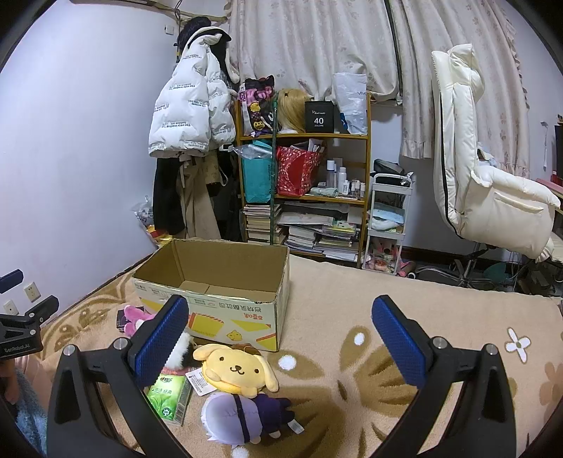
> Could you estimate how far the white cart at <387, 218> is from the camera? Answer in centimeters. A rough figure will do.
98 centimeters, roughly.
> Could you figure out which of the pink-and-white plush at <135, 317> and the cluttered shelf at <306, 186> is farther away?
The cluttered shelf sits farther back.
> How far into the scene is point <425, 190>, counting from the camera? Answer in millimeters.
It's about 1088 millimeters away.
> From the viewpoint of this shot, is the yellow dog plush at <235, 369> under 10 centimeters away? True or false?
false
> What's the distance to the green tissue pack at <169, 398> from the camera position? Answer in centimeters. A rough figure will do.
Its depth is about 19 centimeters.
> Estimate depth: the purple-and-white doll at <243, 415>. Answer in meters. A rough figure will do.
Close to 0.18 meters.
